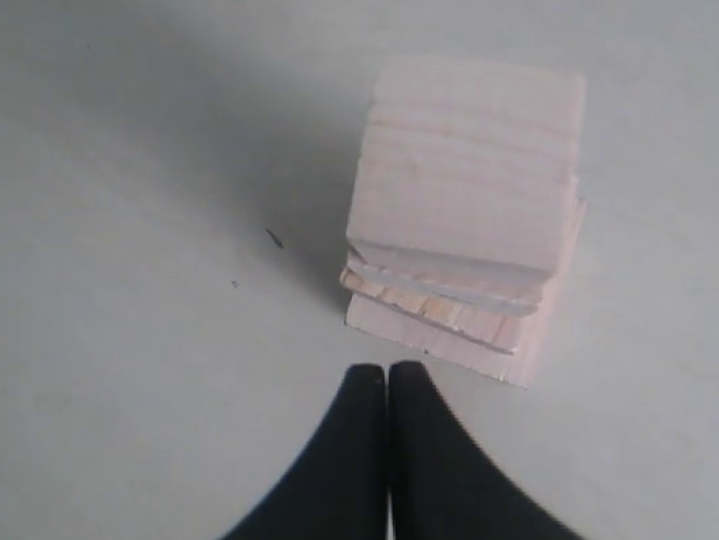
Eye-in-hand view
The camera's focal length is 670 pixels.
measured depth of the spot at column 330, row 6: 38.2 centimeters
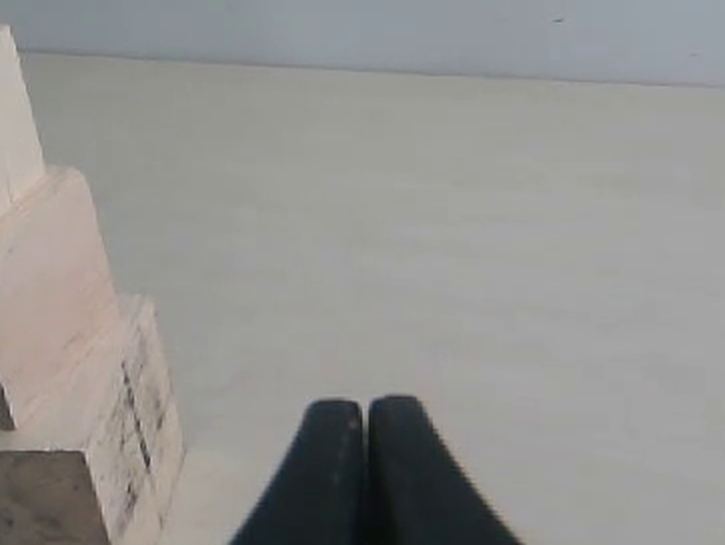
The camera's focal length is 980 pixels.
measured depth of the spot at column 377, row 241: 53.0 centimeters
